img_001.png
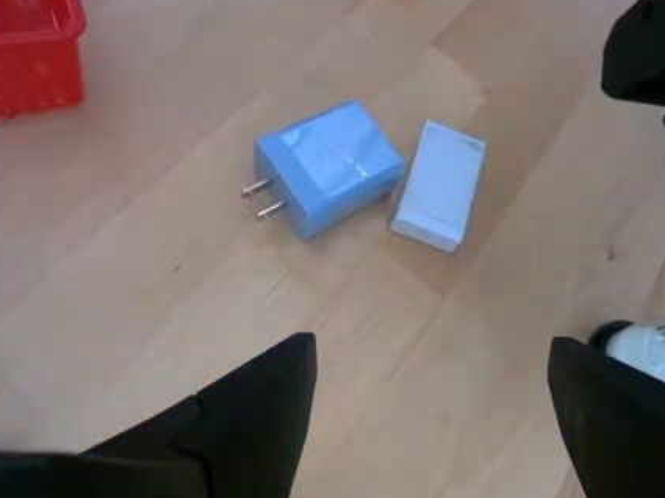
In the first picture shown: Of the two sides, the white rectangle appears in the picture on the right.
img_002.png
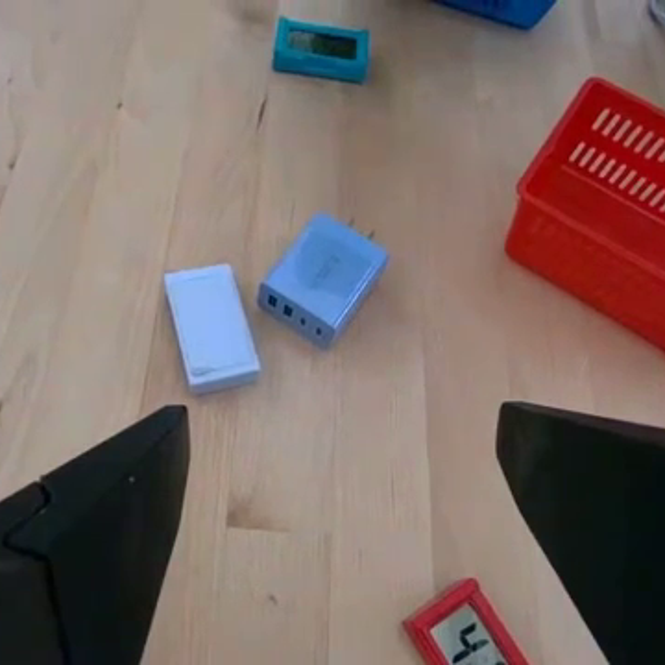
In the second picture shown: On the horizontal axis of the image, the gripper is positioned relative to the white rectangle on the right.
